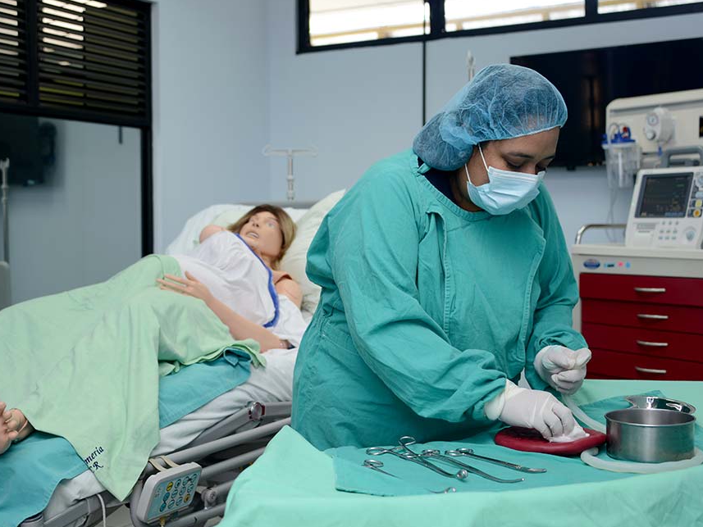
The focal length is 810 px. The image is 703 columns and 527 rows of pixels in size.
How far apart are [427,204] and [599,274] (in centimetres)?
197

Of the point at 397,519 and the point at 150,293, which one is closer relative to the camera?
the point at 397,519

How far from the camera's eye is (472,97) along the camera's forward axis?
1.40 metres

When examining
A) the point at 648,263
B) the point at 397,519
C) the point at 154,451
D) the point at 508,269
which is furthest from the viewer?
the point at 648,263

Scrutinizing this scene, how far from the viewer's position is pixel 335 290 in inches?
59.6

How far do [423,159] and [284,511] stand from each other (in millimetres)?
755

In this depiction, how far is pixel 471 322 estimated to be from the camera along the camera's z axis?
1.39 meters

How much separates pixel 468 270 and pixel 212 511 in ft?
3.59

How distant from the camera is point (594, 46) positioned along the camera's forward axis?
4170 mm

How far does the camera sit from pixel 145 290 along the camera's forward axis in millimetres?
2385

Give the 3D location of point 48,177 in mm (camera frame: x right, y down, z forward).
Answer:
(-1438, -409, 3845)

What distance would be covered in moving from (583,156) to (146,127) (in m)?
2.29

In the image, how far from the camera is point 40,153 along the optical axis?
12.5 feet

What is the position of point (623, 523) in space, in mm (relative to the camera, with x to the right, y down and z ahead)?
(313, 300, 933)

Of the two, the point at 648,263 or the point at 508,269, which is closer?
the point at 508,269

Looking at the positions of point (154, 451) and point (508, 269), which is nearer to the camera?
point (508, 269)

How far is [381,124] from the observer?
480cm

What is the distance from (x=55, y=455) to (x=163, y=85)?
2.95 m

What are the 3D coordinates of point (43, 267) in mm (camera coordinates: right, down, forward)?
(-1464, 20, 3846)

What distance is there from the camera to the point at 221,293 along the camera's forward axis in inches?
111

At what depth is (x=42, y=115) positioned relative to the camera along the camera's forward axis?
380 centimetres

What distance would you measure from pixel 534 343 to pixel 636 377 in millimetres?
1744

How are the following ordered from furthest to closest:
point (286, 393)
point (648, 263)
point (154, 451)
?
point (648, 263)
point (286, 393)
point (154, 451)
